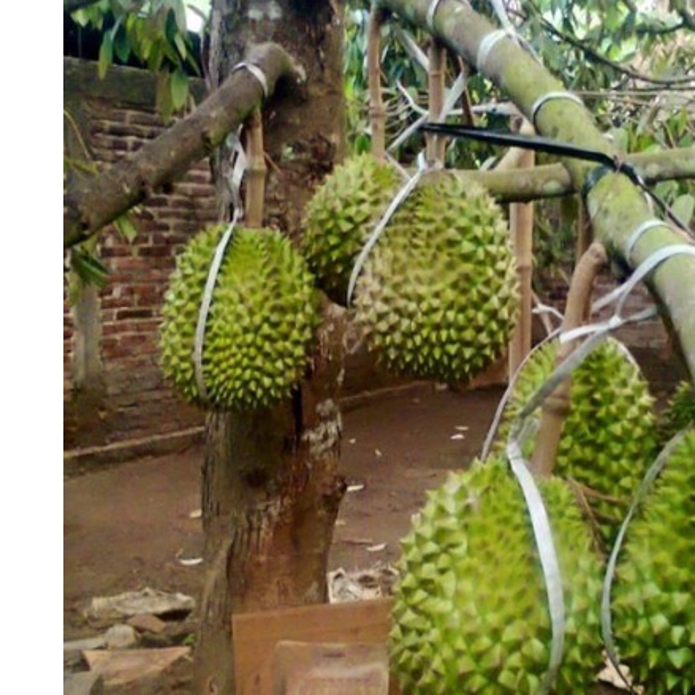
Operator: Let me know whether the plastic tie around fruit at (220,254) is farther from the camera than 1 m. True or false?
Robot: true
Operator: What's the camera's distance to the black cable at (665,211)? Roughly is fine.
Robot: 1.3 m
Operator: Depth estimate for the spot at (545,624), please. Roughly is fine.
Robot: 1.3 m
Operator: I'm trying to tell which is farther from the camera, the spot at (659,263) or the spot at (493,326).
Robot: the spot at (493,326)
